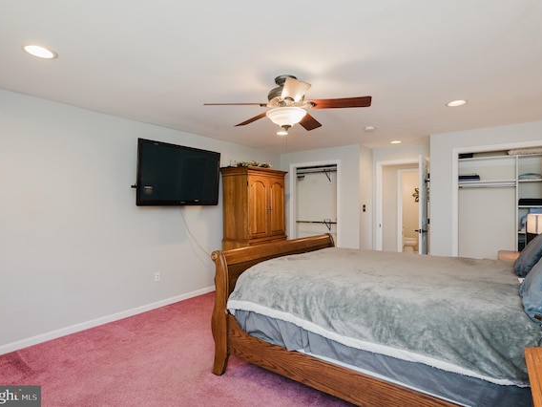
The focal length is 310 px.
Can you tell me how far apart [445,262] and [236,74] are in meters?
2.40

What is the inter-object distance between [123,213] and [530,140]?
503 centimetres

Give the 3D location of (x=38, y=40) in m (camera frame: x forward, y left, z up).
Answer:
(2.02, 1.47, 1.03)

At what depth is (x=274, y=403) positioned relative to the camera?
2.08m

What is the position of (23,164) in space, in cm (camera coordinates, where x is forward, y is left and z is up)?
(303, 235, 37)

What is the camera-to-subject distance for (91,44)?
2061mm

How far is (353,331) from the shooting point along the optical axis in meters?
1.83

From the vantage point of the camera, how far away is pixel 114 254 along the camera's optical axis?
12.2ft

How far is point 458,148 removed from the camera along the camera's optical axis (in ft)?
13.6

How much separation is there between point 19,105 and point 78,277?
1783 mm

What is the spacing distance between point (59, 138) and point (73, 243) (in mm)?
1100

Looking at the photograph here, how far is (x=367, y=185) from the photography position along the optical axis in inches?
218

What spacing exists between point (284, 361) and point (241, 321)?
0.42 m

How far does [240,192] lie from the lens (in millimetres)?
4720

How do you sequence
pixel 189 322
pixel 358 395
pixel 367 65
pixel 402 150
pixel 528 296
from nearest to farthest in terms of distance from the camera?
pixel 528 296 < pixel 358 395 < pixel 367 65 < pixel 189 322 < pixel 402 150

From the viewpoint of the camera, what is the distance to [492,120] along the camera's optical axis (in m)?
3.65

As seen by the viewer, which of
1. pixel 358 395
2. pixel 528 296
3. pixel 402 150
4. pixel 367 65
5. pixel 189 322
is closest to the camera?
pixel 528 296

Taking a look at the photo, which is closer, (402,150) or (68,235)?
(68,235)

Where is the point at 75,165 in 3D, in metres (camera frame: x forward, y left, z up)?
(3.39, 2.08, 0.40)

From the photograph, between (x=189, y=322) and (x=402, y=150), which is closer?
(x=189, y=322)

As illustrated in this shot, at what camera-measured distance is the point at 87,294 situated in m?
3.46

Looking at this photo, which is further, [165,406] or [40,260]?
[40,260]

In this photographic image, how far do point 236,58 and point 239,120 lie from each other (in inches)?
63.1
